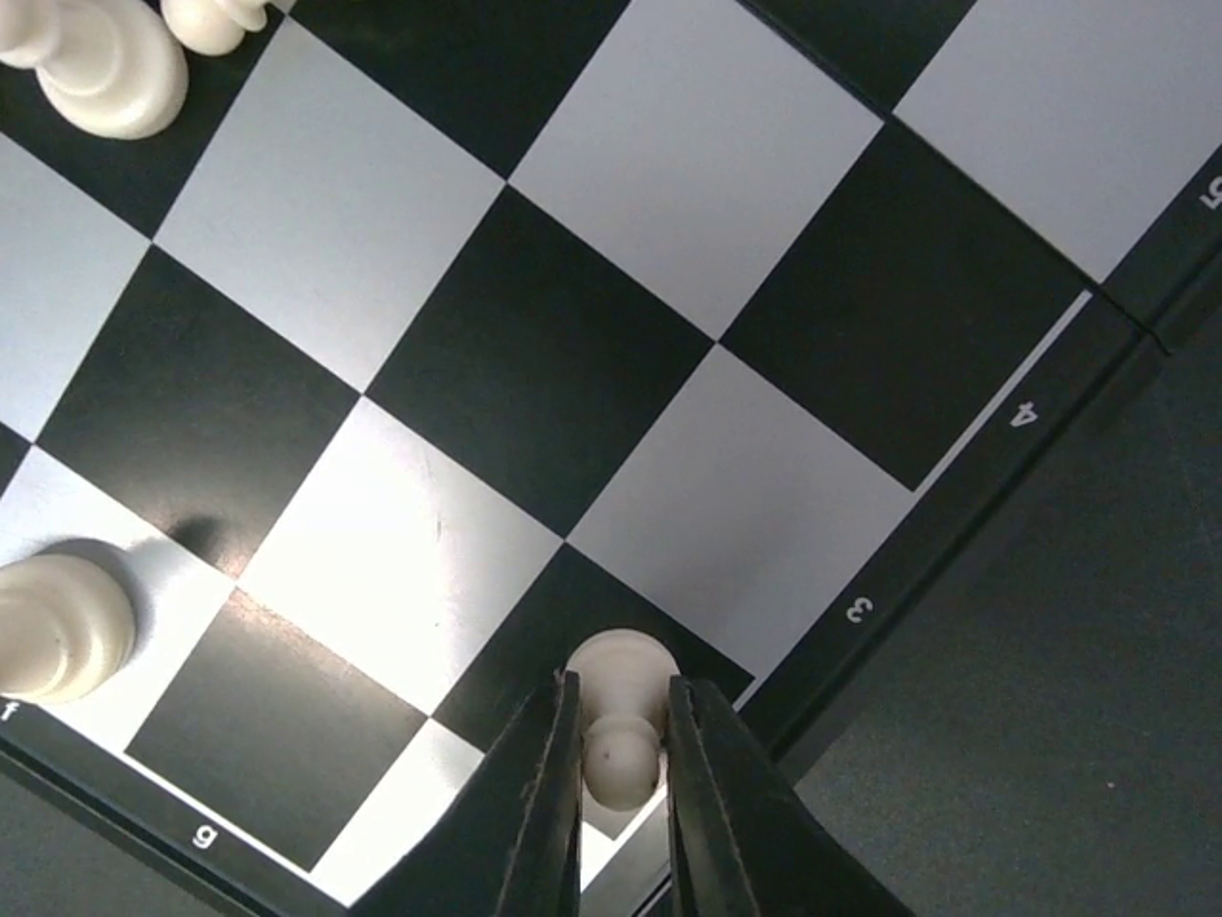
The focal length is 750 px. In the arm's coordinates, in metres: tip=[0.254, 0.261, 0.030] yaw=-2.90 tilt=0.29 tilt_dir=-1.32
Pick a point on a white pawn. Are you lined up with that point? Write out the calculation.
White pawn: pixel (625, 669)
Spot straight below the gripper: (625, 721)
Gap right in the image ≈ 0.000 m
Gap up in the image ≈ 0.007 m
Image right, in the arm's axes = (cos(yaw), sin(yaw)) = (cos(-2.90), sin(-2.90)) = (-0.971, -0.239)
Image up, in the arm's axes = (-sin(yaw), cos(yaw)) = (0.239, -0.971)
Move = gap right * image right + gap up * image up = 0.000 * (-0.971, -0.239) + 0.007 * (0.239, -0.971) = (0.002, -0.007) m
Target = tip + move = (0.254, 0.261) + (0.002, -0.007) = (0.256, 0.254) m
Distance to move = sqrt(0.002^2 + (-0.007)^2) = 0.007 m
Lined up (within 0.02 m)? 0.007 < 0.02, so yes
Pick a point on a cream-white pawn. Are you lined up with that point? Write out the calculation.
Cream-white pawn: pixel (65, 612)
Spot straight below the gripper: (625, 721)
Gap right in the image ≈ -0.070 m
Gap up in the image ≈ 0.016 m
Image right, in the arm's axes = (cos(yaw), sin(yaw)) = (cos(-2.90), sin(-2.90)) = (-0.971, -0.239)
Image up, in the arm's axes = (-sin(yaw), cos(yaw)) = (0.239, -0.971)
Move = gap right * image right + gap up * image up = -0.070 * (-0.971, -0.239) + 0.016 * (0.239, -0.971) = (0.072, 0.001) m
Target = tip + move = (0.254, 0.261) + (0.072, 0.001) = (0.326, 0.262) m
Distance to move = sqrt(0.072^2 + 0.001^2) = 0.072 m
Lined up (within 0.02 m)? 0.072 >= 0.02, so no
